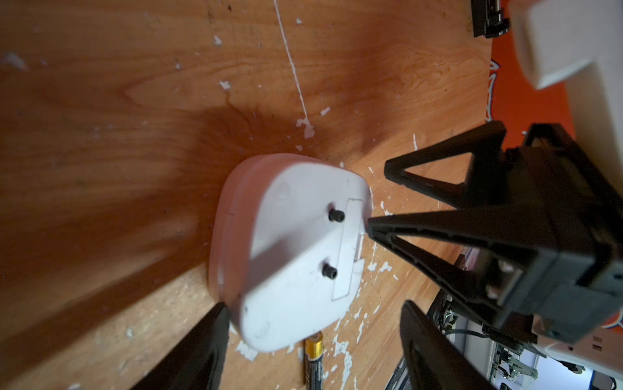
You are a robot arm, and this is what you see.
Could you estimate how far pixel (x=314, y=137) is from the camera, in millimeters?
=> 152 millimeters
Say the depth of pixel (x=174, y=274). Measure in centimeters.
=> 10.3 centimeters
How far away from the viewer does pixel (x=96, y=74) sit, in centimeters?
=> 7.7 centimeters
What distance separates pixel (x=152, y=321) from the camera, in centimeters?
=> 10.0 centimeters
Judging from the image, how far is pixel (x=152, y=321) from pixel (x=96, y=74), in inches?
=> 3.8 inches
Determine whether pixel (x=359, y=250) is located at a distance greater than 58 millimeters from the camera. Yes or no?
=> Yes
